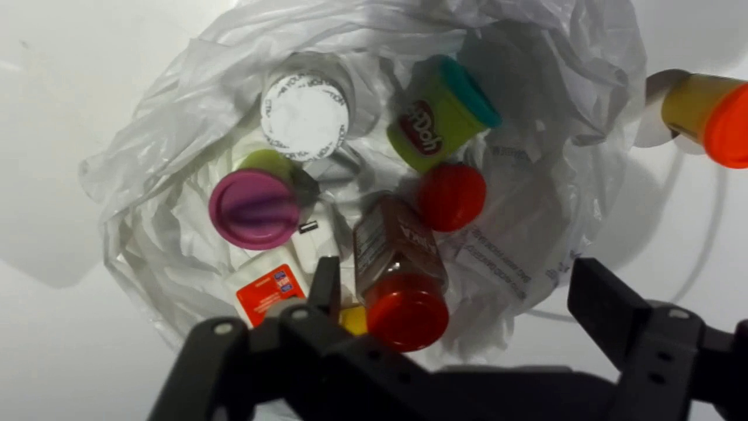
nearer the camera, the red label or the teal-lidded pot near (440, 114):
The teal-lidded pot.
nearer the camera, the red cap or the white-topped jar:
The white-topped jar.
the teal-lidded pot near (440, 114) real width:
2.3 in.
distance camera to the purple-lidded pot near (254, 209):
9.8 in.
